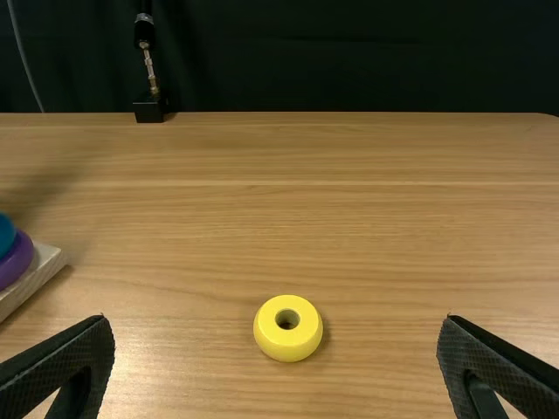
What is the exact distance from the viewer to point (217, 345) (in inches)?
9.70

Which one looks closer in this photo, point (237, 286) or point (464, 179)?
point (237, 286)

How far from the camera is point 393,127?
54.6cm

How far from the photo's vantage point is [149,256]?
32.0 centimetres

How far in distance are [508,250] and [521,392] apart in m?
0.31

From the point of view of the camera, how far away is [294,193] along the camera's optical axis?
0.40 m

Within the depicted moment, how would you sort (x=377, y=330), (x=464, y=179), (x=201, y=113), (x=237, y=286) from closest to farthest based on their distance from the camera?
(x=377, y=330) → (x=237, y=286) → (x=464, y=179) → (x=201, y=113)

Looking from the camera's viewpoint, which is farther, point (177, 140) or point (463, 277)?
point (177, 140)

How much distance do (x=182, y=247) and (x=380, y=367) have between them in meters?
0.20

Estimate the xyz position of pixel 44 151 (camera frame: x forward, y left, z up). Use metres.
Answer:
(0.494, 0.339, 0.088)

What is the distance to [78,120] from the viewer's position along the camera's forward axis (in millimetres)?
583

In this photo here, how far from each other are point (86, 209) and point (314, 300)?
27.7 centimetres

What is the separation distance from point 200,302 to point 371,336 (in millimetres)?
136

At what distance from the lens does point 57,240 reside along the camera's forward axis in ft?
1.11

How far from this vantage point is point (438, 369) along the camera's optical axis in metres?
0.23

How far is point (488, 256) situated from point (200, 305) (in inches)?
10.47

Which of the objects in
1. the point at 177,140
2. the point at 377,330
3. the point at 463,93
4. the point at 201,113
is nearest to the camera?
the point at 377,330

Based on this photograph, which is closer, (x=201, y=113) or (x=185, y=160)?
(x=185, y=160)

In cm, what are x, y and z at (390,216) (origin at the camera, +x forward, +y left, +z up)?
(36.3, -12.5, -0.6)

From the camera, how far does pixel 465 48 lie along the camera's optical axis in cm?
61.2

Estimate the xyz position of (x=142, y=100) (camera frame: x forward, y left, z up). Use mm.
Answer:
(562, 218, 184)

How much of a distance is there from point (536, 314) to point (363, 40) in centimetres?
53.4

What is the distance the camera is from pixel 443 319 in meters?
0.26
